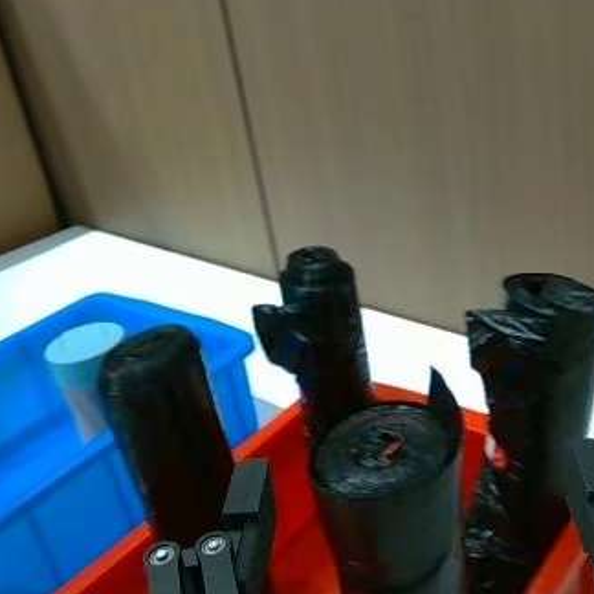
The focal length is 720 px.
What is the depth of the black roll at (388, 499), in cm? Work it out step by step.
True size: about 4.2 cm
Opposite edges: (317, 509), (459, 491)
Size in pixels = sqrt((459 - 317)^2 + (509 - 491)^2) = 143 px
Depth = focal length * true size / size in pixels = 720 * 4.2 / 143 = 21.1 cm
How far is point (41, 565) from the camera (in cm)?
36.9
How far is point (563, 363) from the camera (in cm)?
28.0
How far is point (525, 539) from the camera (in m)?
0.313
